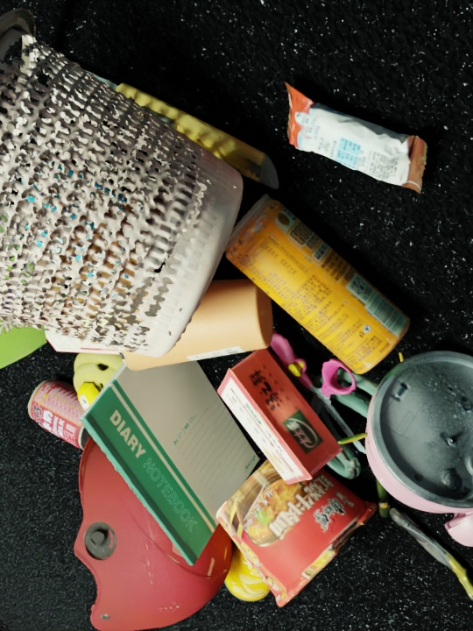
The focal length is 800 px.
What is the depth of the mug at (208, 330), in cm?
68.6
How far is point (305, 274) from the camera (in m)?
0.57
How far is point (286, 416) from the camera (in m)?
0.69
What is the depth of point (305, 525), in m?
0.75
